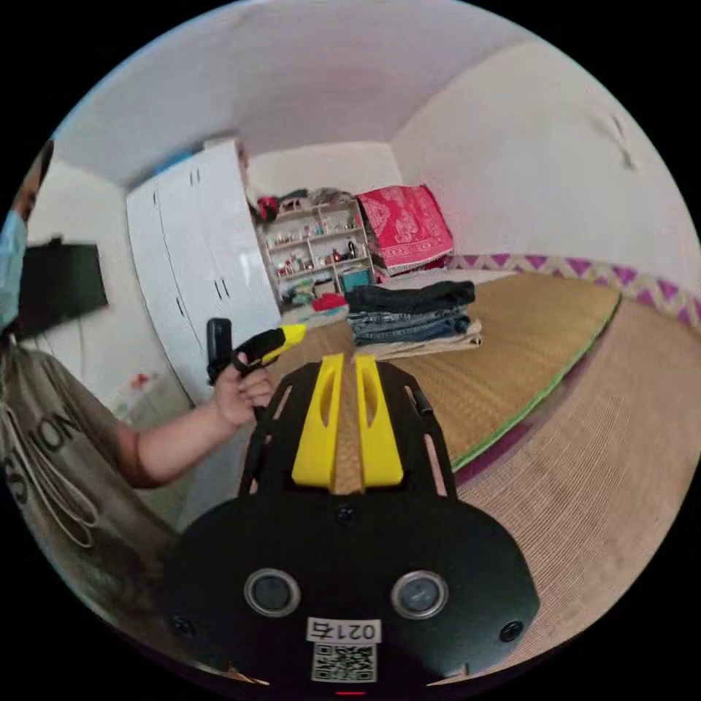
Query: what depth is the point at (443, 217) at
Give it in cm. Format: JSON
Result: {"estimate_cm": 213.5}
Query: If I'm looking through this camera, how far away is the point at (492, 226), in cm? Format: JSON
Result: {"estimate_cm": 158.3}
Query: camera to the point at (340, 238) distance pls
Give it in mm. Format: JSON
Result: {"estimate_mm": 2423}
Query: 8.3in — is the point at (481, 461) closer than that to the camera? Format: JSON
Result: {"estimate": false}
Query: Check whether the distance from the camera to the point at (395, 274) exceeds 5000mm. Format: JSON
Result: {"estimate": false}
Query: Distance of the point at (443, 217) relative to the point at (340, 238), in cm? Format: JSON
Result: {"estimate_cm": 136.5}
